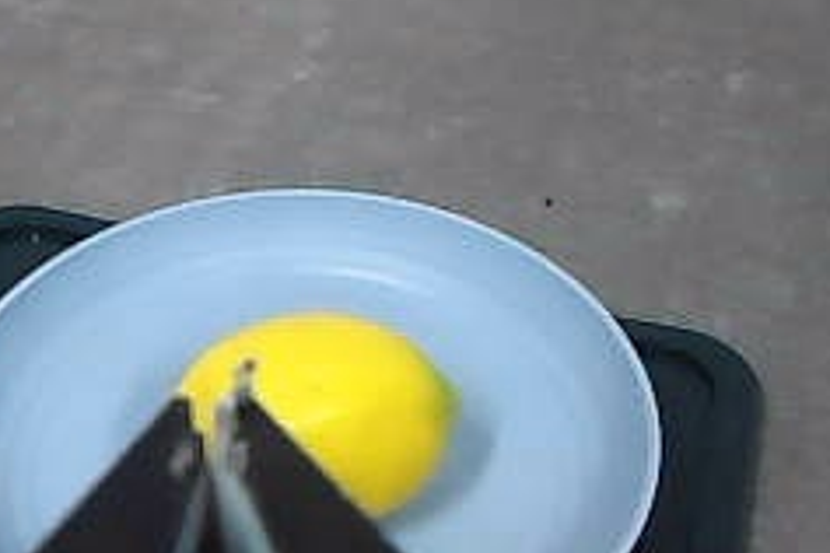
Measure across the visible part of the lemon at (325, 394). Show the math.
Physical span: about 6.5 cm
Endpoints: (219, 343), (442, 452)
Apparent span = sqrt((442 - 219)^2 + (452 - 343)^2) = 248 px
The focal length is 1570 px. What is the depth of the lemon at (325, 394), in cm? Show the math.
Distance = focal length * physical span / apparent span = 1570 * 6.5 / 248 = 41.1 cm
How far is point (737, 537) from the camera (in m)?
0.42
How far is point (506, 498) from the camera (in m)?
0.43
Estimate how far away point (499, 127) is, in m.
0.59
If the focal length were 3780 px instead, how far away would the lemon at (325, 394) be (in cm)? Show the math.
Distance = focal length * physical span / apparent span = 3780 * 6.5 / 248 = 99.1 cm
